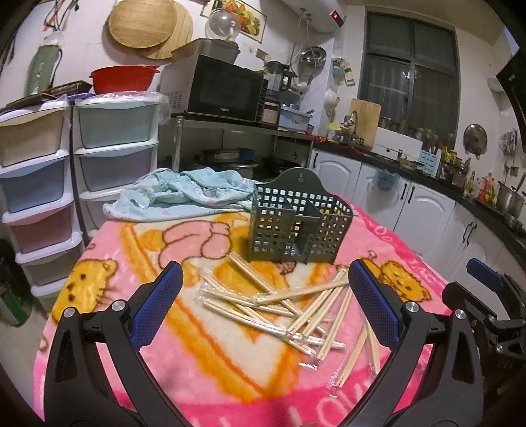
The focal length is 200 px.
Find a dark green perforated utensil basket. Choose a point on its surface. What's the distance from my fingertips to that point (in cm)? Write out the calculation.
Where the fingertips would meet: pixel (262, 262), depth ~ 13.1 cm
Dark green perforated utensil basket: pixel (300, 223), depth ~ 35.4 cm
Ahead = object depth - fingertip depth = 35.4 - 13.1 = 22.3 cm
Right of the fingertips ~ 6.7 cm
Down from the fingertips ~ -1.1 cm
Distance = sqrt(ahead**2 + right**2 + down**2) = sqrt(22.3**2 + 6.7**2 + (-1.1)**2) = 23.3 cm
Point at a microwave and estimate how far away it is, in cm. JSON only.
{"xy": [200, 85], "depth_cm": 66.7}
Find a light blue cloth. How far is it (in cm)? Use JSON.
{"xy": [165, 194], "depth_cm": 44.8}
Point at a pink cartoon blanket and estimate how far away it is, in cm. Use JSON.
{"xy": [227, 374], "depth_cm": 15.9}
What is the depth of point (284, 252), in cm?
35.2
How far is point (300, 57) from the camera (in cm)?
151.8
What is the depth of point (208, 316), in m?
0.229
